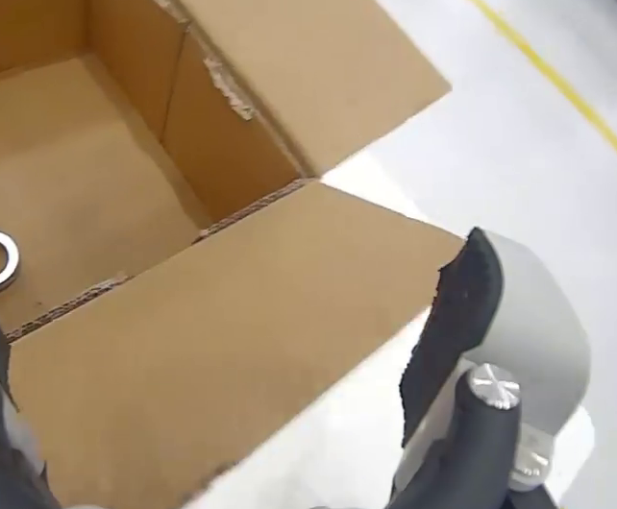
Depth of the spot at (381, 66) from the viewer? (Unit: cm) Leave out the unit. 32.8
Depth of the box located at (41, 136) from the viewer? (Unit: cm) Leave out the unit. 40.3
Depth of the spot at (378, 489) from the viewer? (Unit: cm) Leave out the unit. 40.9
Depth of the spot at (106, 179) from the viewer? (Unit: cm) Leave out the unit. 41.4
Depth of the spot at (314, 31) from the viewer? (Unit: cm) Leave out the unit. 32.9
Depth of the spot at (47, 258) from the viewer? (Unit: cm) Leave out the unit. 36.8
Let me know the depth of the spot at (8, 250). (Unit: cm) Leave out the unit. 34.1
